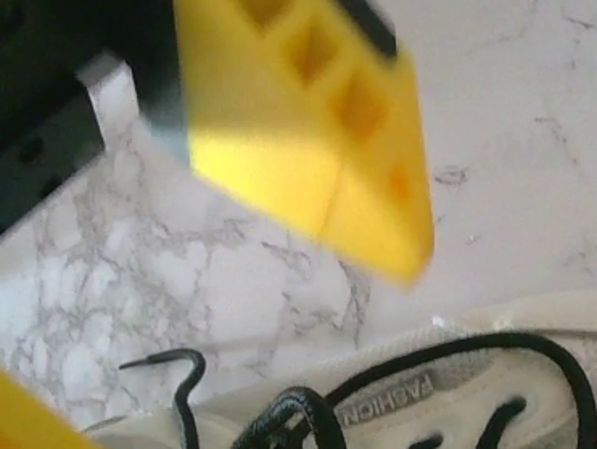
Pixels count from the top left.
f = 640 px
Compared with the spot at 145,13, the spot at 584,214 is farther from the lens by 8.1 cm.
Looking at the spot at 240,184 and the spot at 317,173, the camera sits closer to the spot at 317,173.
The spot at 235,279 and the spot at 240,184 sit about 13.8 cm from each other.
